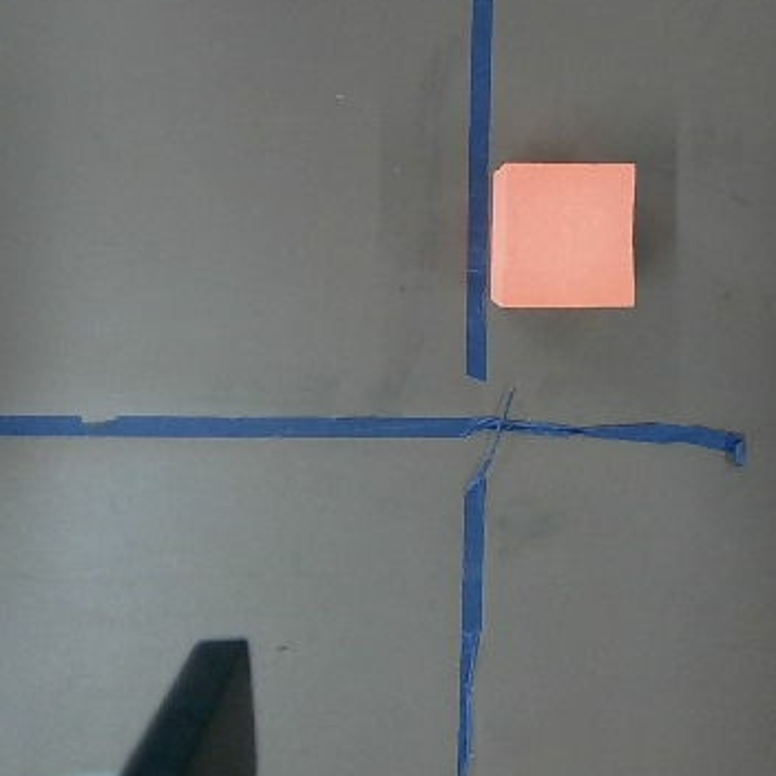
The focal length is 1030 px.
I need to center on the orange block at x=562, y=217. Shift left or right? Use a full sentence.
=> Compared with the jaws, the orange block at x=562, y=217 is off to the right.
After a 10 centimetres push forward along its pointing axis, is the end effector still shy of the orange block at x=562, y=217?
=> Yes
